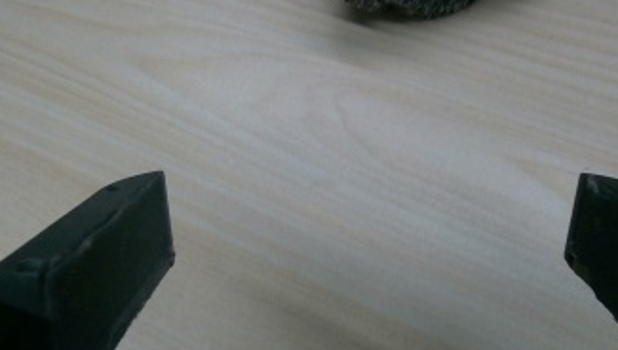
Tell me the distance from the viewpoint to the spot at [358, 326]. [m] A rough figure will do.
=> 0.13m.
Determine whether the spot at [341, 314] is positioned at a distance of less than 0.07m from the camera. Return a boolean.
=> False
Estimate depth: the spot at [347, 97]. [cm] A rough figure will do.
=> I'd estimate 17cm.
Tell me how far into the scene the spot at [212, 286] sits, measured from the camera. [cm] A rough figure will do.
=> About 14cm.
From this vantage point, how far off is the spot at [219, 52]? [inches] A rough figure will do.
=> Roughly 7in.
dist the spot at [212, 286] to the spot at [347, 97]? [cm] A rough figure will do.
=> roughly 9cm
